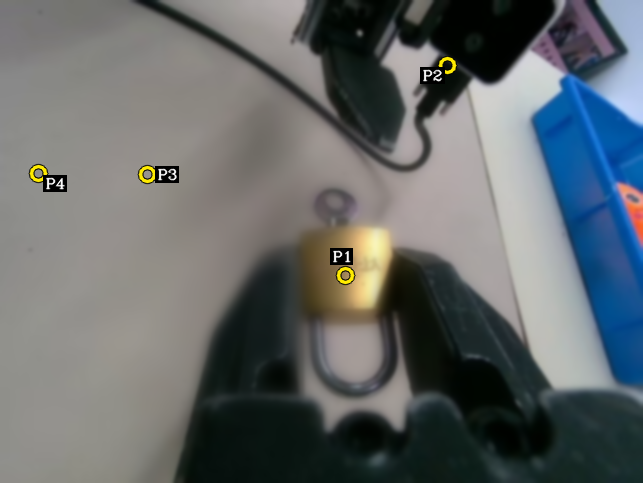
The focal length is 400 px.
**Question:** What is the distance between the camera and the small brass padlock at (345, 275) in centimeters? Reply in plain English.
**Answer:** Roughly 9.4 cm from the viewpoint.

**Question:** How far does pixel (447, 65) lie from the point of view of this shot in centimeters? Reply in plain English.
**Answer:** Estimated at 20.6 cm.

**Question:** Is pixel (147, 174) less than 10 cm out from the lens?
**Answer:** nope

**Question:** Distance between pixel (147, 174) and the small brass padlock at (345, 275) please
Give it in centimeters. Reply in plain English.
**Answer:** I'd say 15.4 cm.

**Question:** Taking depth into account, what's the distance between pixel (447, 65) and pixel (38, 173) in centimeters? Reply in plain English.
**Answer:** I get 20.4 cm.

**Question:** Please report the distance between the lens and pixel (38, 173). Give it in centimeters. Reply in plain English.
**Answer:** 18.0 cm.

